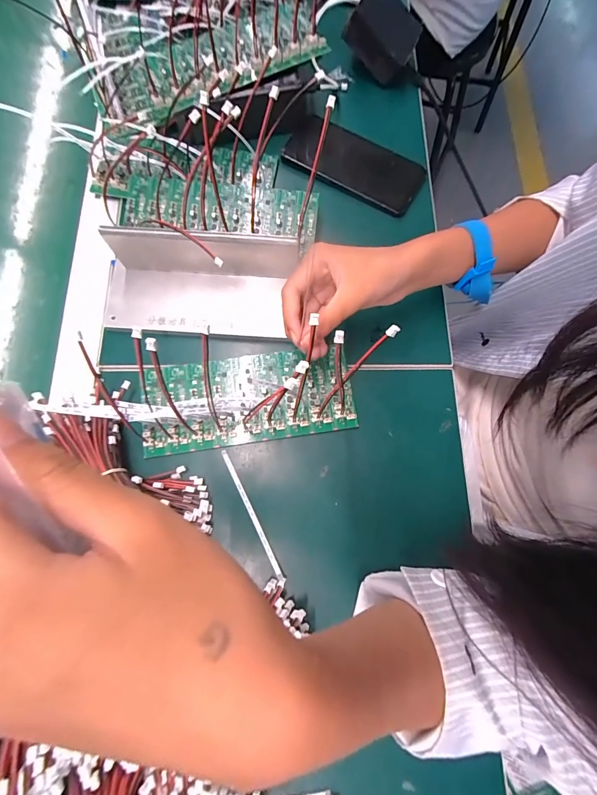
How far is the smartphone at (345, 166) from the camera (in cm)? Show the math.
Opposite edges: (291, 133), (416, 195)
True size across the line of sight ≈ 15.9 cm
Size in the image = √((416 − 291)² + (195 − 133)²) = 140 px
Focal length ≈ 350 px
Distance = focal length × true size / size in the image = 350 × 15.9 / 140 = 39.8 cm
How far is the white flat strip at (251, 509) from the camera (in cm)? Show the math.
Opposite edges: (222, 451), (282, 580)
True size across the line of sight ≈ 12.6 cm
Size in the image = √((282 − 222)² + (580 − 451)²) = 142 px
Distance = focal length × true size / size in the image = 350 × 12.6 / 142 = 31.1 cm
